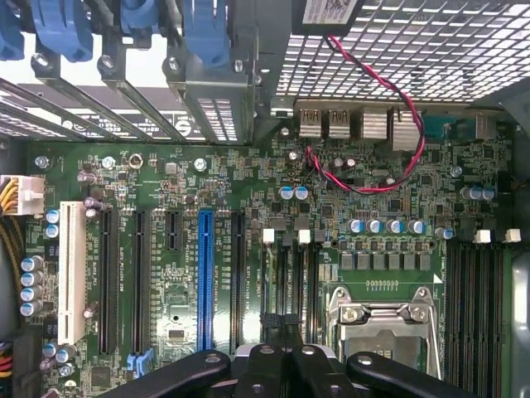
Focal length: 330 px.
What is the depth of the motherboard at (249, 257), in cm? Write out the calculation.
Actual size ≈ 31.2 cm
Endpoints: (43, 263), (508, 250)
Size in pixels = √((508 − 43)² + (263 − 250)²) = 465 px
Depth = focal length × actual size ÷ size in pixels = 330 × 31.2 ÷ 465 = 22.1 cm
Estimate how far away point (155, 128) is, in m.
0.176
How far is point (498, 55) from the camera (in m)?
0.126
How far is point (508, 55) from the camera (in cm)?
12.6
